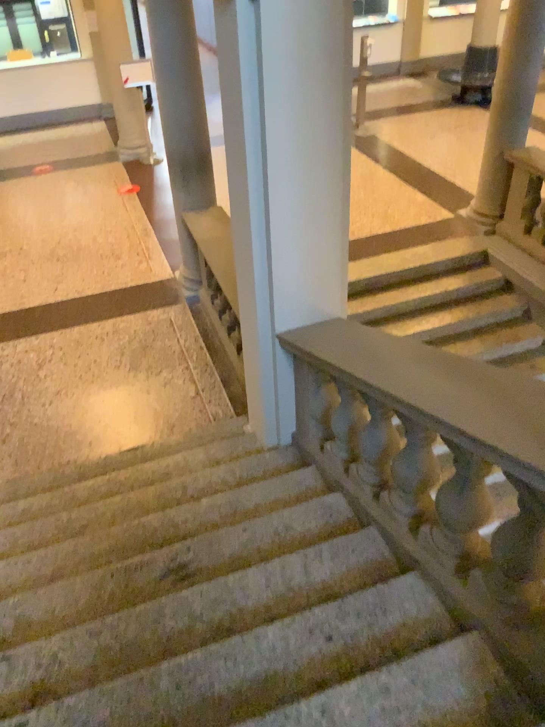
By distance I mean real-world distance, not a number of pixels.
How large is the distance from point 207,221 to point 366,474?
2.91 metres

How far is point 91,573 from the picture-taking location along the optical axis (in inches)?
106

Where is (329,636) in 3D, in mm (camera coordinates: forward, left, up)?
(2002, -193, -933)

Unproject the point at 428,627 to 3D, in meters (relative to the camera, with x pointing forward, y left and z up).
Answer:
(2.00, -0.52, -0.90)

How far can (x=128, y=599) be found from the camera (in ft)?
8.02

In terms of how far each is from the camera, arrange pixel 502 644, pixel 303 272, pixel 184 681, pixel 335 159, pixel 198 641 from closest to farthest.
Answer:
1. pixel 502 644
2. pixel 184 681
3. pixel 198 641
4. pixel 335 159
5. pixel 303 272

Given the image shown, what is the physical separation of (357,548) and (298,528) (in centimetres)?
37

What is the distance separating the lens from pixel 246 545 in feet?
8.87

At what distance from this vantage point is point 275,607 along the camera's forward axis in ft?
7.41

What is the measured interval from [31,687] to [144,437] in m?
2.33

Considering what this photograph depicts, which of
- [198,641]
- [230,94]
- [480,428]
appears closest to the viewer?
[480,428]

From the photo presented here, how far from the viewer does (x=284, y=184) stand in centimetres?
260

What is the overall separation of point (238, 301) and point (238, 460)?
0.96 meters

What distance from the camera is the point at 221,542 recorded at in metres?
2.76

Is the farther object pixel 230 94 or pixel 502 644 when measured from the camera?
pixel 230 94

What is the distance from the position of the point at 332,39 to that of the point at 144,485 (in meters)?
2.52

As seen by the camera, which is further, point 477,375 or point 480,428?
point 477,375

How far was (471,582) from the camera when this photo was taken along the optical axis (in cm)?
194

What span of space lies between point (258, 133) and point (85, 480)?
2397mm

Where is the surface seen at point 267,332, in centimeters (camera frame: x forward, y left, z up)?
(306, 2, 12)

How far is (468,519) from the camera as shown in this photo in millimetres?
1892

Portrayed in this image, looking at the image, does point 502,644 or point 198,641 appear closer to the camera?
point 502,644

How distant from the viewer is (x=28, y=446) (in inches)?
170
